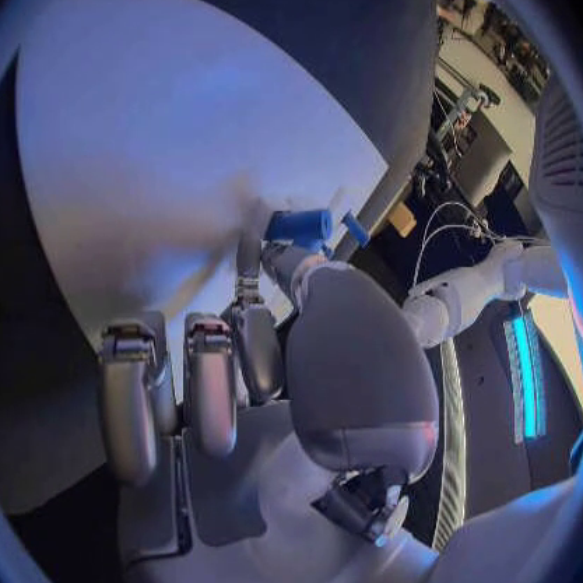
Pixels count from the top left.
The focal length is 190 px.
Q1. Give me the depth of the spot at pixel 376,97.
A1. 122 mm

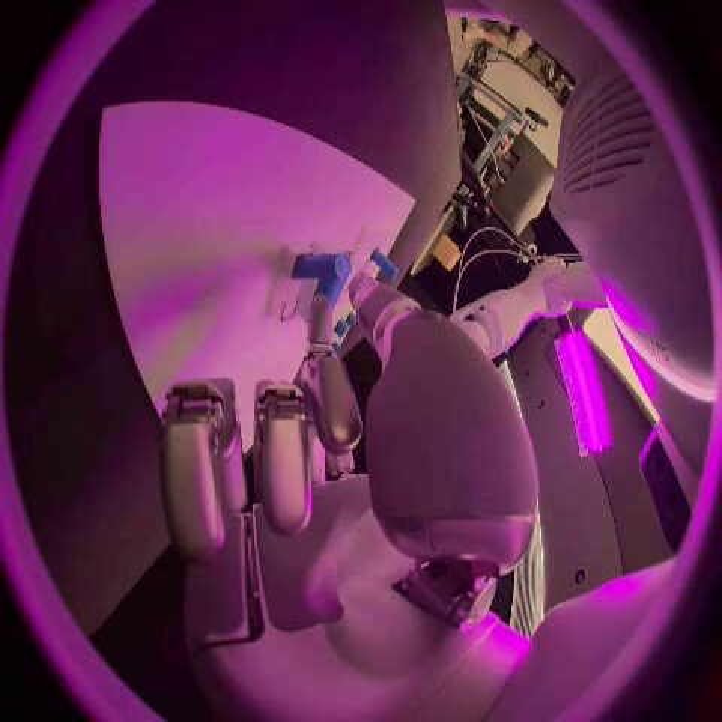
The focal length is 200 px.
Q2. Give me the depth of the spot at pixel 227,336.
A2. 136 mm

